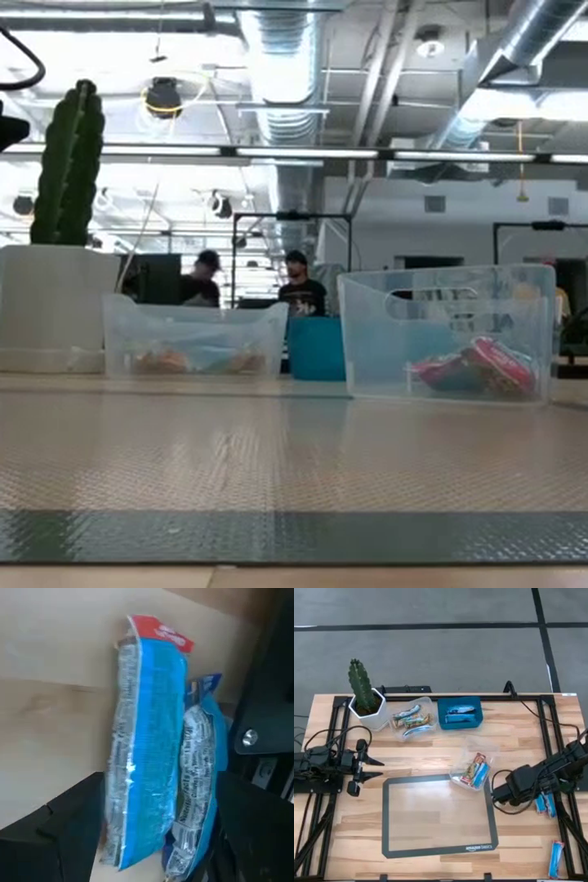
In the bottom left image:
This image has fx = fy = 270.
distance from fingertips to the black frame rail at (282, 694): 84 mm
